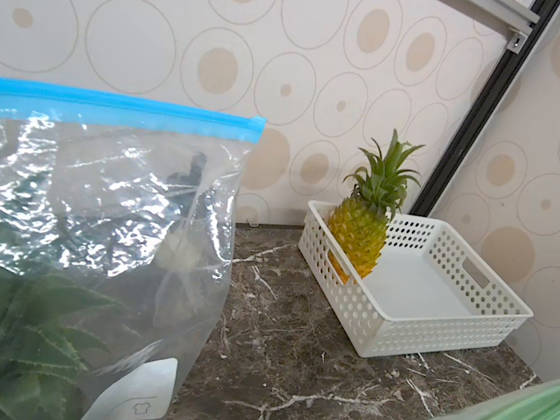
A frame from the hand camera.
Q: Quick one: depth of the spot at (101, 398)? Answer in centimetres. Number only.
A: 19.6
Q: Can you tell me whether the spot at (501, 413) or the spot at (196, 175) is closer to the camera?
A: spot at (501, 413)
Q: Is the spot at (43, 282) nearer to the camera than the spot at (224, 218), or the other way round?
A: spot at (43, 282)
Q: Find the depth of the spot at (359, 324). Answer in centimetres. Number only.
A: 54.7
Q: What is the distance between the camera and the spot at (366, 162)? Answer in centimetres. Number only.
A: 82.8
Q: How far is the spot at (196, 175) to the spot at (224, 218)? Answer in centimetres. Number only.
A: 3.0
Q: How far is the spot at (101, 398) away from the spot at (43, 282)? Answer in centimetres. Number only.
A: 6.9
